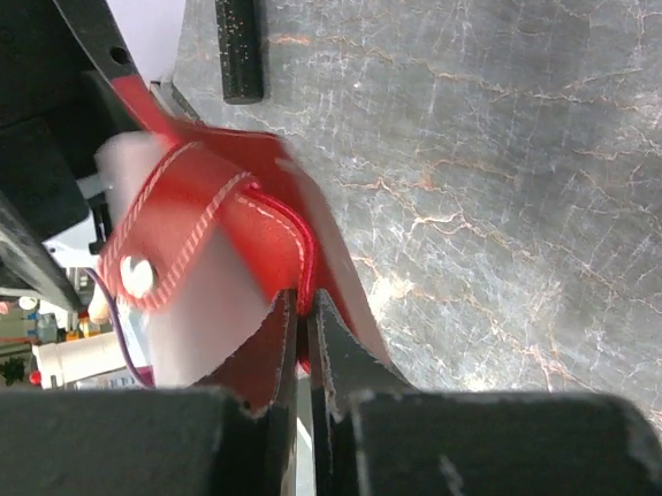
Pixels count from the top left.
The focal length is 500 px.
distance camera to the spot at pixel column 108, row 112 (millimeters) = 198
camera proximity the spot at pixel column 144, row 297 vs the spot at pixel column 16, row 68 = spot at pixel column 144, row 297
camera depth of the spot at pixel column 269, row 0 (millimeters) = 480
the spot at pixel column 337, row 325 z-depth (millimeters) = 110
